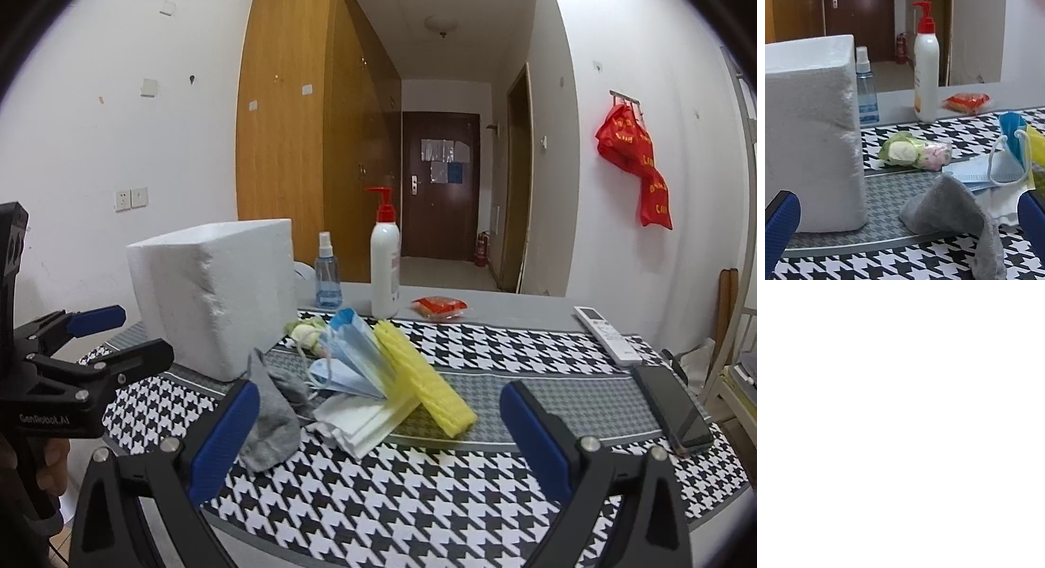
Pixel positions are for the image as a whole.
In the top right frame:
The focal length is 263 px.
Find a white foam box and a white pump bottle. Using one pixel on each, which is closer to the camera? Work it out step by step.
White foam box: at (765, 138), depth ≈ 17.7 cm
White pump bottle: at (925, 68), depth ≈ 40.9 cm
Compare the depths: 17.7 < 40.9
Answer: white foam box
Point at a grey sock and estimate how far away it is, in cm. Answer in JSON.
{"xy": [959, 219], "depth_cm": 21.1}
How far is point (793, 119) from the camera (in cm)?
17.6
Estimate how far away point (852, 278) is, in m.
0.186
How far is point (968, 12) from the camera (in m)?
1.790
